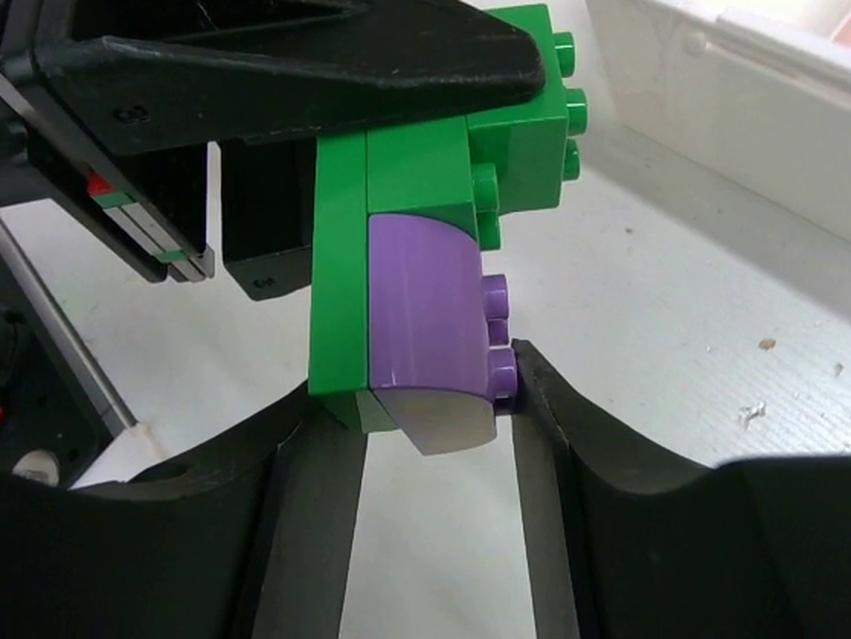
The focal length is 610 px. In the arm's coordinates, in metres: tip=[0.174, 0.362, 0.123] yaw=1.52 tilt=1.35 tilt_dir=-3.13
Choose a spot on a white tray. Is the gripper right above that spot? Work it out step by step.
White tray: at (755, 28)
Spot straight below the gripper: (440, 355)
Gap right in the picture ~ 0.092 m
Gap up in the picture ~ 0.089 m
Picture right, in the arm's axes = (cos(yaw), sin(yaw)) = (cos(1.52), sin(1.52)) = (0.051, 0.999)
Picture up, in the arm's axes = (-sin(yaw), cos(yaw)) = (-0.999, 0.051)
Move = gap right * picture right + gap up * picture up = 0.092 * (0.051, 0.999) + 0.089 * (-0.999, 0.051) = (-0.084, 0.096) m
Goal = tip + move = (0.174, 0.362) + (-0.084, 0.096) = (0.090, 0.458) m
Length of the move = sqrt((-0.084)**2 + 0.096**2) = 0.128 m
Lined up (within 0.02 m)? 0.128 >= 0.02, so no
